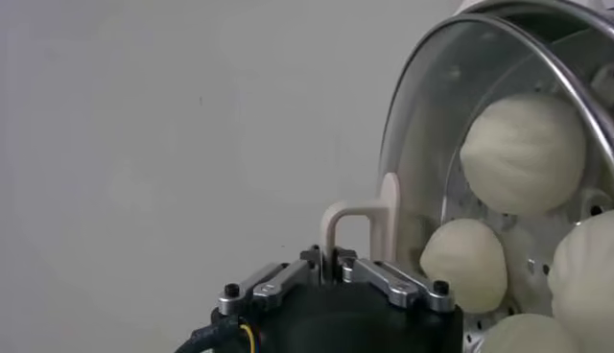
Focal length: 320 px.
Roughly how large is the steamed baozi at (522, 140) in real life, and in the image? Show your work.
Actual size ≈ 7.2 cm
Endpoints: (522, 94), (522, 214)
Size in the image = 214 − 94 = 120 px
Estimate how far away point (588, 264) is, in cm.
12.7
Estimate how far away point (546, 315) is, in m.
0.197
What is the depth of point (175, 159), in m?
0.465
